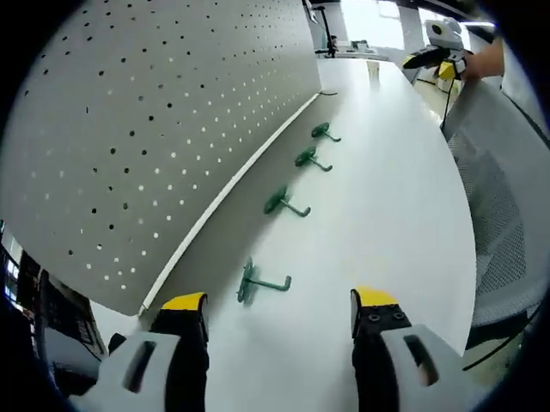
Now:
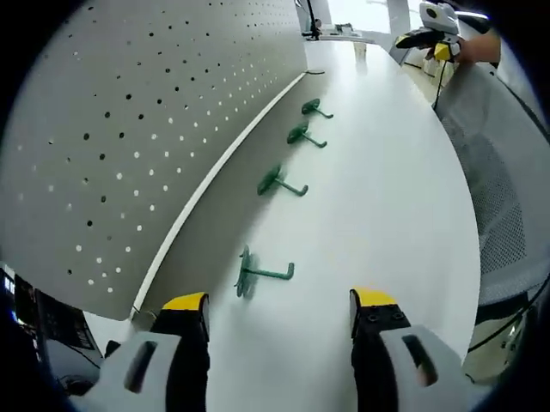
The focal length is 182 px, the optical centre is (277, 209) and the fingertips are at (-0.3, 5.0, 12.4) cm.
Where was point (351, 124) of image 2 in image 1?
[359, 146]
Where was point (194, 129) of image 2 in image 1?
[210, 149]
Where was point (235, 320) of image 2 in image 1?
[236, 326]
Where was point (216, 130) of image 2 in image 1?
[230, 151]
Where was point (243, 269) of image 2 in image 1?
[245, 279]
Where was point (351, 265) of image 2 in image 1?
[349, 278]
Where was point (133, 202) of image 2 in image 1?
[151, 211]
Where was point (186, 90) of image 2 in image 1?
[202, 112]
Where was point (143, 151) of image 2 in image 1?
[163, 167]
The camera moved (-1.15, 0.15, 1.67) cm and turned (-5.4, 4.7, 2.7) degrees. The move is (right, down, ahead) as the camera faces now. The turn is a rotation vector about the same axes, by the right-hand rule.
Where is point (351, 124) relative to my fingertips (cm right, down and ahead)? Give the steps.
In image 1: (359, 146)
Lens distortion: too large to triangulate
Depth by eye ≈ 24.4 cm
Right of the camera ≈ 11.5 cm
Down from the camera ≈ -13.3 cm
From the fingertips = (right, down, depth) - fingertips = (11.5, -13.3, 24.4) - (-0.3, 5.0, 12.4) = (11.8, -18.3, 12.0) cm
Between the fingers? no
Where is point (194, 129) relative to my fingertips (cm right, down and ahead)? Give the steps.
In image 1: (210, 149)
Lens distortion: too large to triangulate
Depth by eye ≈ 18.2 cm
Right of the camera ≈ -9.7 cm
Down from the camera ≈ -9.4 cm
From the fingertips = (right, down, depth) - fingertips = (-9.7, -9.4, 18.2) - (-0.3, 5.0, 12.4) = (-9.4, -14.4, 5.8) cm
Between the fingers? no
